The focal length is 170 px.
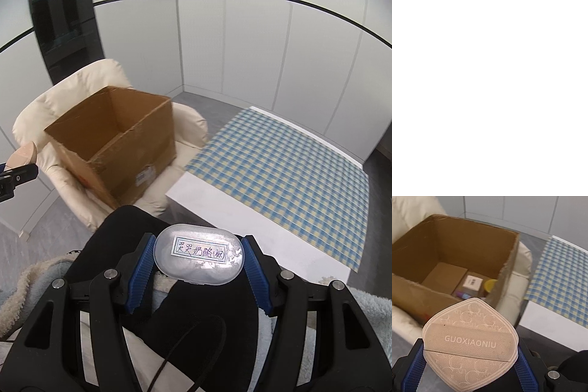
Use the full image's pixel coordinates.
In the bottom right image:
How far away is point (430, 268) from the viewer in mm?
595

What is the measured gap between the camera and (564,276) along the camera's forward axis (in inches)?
23.23

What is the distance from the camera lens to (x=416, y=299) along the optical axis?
1.123ft

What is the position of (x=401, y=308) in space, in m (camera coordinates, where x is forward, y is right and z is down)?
(0.443, -0.263, 0.042)

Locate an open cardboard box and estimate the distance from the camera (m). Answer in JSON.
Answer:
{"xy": [406, 282], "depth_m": 0.303}

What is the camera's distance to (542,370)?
0.273 ft

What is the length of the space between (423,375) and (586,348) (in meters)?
0.764

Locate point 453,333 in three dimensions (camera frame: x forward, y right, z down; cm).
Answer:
(10.8, -2.4, 2.7)

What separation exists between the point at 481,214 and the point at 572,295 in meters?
1.386

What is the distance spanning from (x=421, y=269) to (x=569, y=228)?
4.384 feet

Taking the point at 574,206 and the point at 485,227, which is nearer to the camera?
the point at 485,227

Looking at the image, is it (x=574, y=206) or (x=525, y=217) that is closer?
(x=574, y=206)

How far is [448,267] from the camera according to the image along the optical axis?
2.043ft

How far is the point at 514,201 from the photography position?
4.370 feet

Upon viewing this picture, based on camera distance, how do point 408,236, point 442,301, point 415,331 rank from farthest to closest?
point 408,236 → point 415,331 → point 442,301

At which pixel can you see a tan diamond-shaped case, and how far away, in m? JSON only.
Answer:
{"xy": [470, 346], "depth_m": 0.104}

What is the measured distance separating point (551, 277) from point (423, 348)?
56.2cm

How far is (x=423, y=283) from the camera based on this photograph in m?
0.570

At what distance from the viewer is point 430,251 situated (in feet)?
1.821
